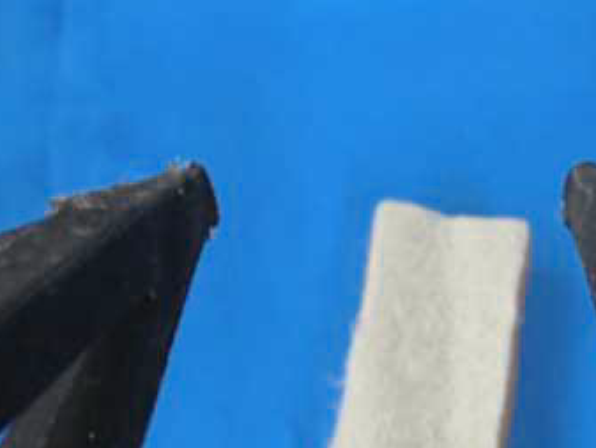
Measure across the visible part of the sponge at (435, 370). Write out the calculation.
True span ≈ 5.4 cm
Opposite edges: (346, 359), (513, 380)
Apparent span = sqrt((513 - 346)^2 + (380 - 359)^2) = 168 px
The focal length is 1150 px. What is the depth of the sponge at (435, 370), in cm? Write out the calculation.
Distance from the camera = focal length * true span / apparent span = 1150 * 5.4 / 168 = 37.0 cm
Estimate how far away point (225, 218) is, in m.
0.429
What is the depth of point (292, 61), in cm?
46.8
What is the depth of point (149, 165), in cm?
44.0
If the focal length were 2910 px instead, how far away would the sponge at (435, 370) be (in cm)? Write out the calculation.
Distance from the camera = focal length * true span / apparent span = 2910 * 5.4 / 168 = 93.5 cm
